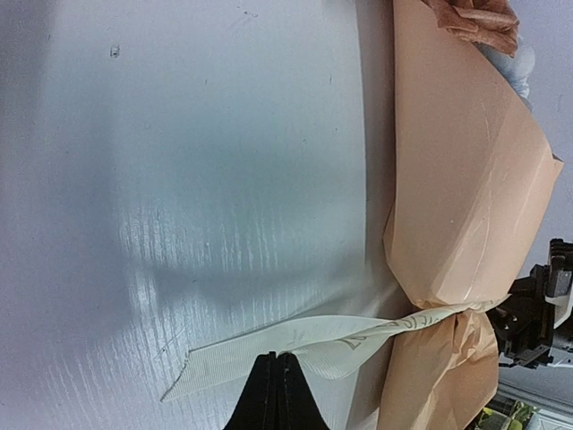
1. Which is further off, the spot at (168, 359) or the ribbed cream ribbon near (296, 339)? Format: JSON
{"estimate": "ribbed cream ribbon near (296, 339)"}
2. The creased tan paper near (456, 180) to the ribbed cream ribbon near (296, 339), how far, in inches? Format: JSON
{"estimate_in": 5}
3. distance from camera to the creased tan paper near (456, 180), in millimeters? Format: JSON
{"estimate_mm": 136}
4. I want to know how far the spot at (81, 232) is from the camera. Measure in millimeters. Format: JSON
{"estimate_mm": 91}
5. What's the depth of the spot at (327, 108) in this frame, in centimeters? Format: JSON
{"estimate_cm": 15}
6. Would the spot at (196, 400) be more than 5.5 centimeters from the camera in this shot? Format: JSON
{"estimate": true}
